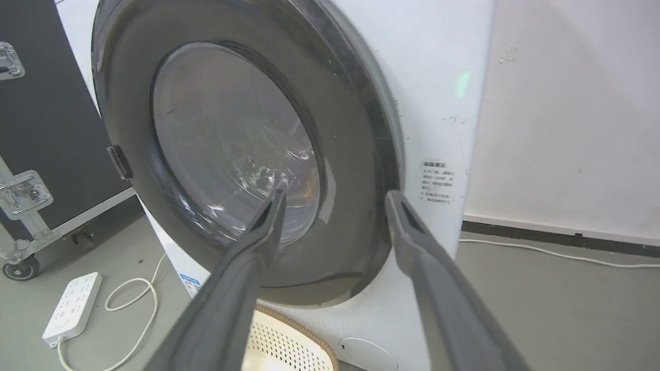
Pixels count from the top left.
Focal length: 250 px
Operator: Estimate depth: the spot at [300, 296]. (Unit: centimetres)
Robot: Approx. 37.5 cm
Operator: How much distance separates the camera from the spot at [378, 154] in centimetres?
Robot: Approx. 21.9 cm
Operator: Depth comparison between the spot at [347, 234] and the spot at [162, 214]: which is farther?
Robot: The spot at [162, 214]
Operator: How much distance separates the camera from the spot at [158, 231] in centimetres?
Robot: Approx. 57.1 cm
Operator: Which is nearest the camera out of the spot at [594, 242] and the spot at [158, 104]?
Robot: The spot at [158, 104]
Operator: What's the as-the-crow-flies distance from the spot at [158, 104] to the spot at [162, 214] in centimetres?
Robot: Approx. 19.8 cm
